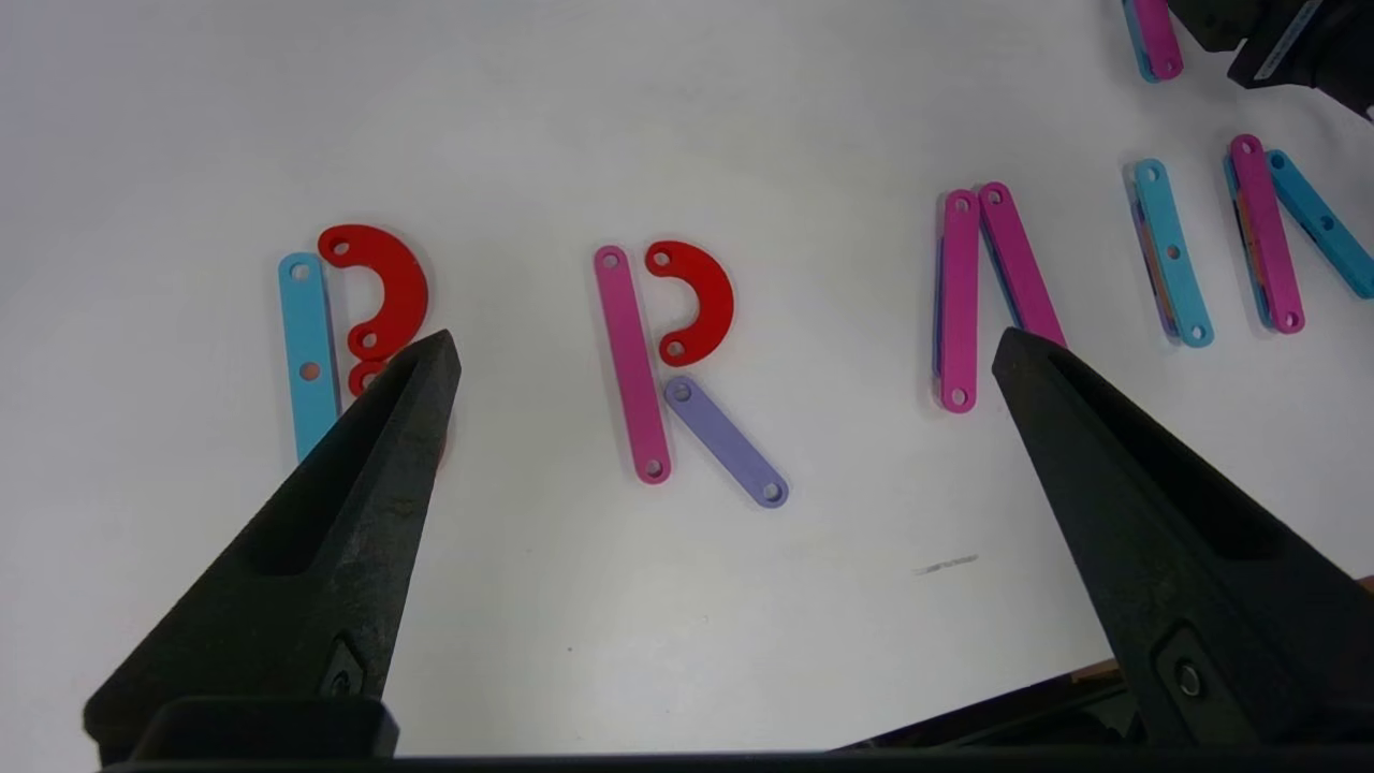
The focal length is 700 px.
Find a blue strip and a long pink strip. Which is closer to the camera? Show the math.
Blue strip: at (312, 374), depth: about 34.2 cm
Long pink strip: at (961, 202), depth: about 40.3 cm
Depths: 34.2 < 40.3
Answer: blue strip
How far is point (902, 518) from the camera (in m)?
0.379
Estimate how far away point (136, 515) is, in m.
0.328
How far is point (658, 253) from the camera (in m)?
0.381
